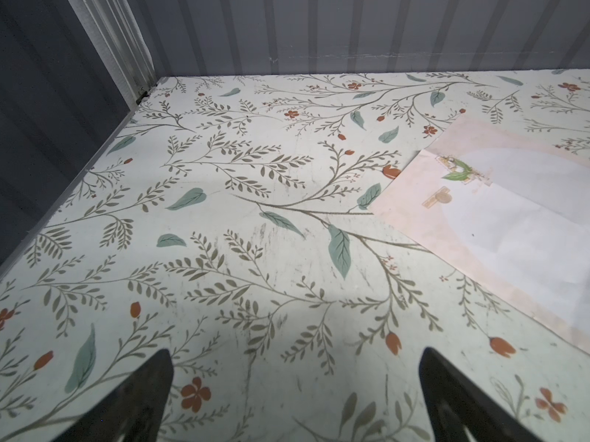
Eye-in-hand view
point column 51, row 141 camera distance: 272 millimeters
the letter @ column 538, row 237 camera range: 171 millimeters
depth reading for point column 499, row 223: 180 millimeters
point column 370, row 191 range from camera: 204 millimeters
